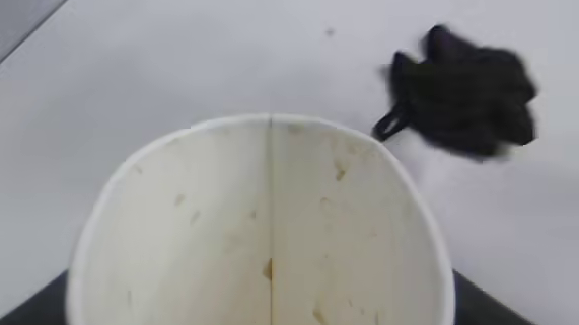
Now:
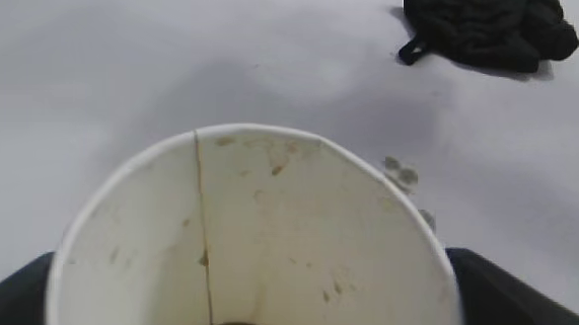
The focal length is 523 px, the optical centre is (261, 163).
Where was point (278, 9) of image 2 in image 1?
[268, 66]
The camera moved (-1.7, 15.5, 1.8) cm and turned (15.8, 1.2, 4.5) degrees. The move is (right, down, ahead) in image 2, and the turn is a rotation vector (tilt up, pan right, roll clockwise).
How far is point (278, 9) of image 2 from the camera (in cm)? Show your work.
Match in image 1: (268, 66)
Lens distortion: small
With the camera's turn undone = (268, 66) rotated by (-15.8, -1.2, -4.5) degrees = (255, 211)
Shift in y = 211 - 9 = 202 px
Pixels from centre = 211 - 163 = 48 px
Depth = (focal length · move down - pixels from centre · move ahead) / shift = (523 · 15.5 - 48 · 1.8) / 202 = (8106.5 - 86.4) / 202 = 8020.1 / 202 = 39.7 cm
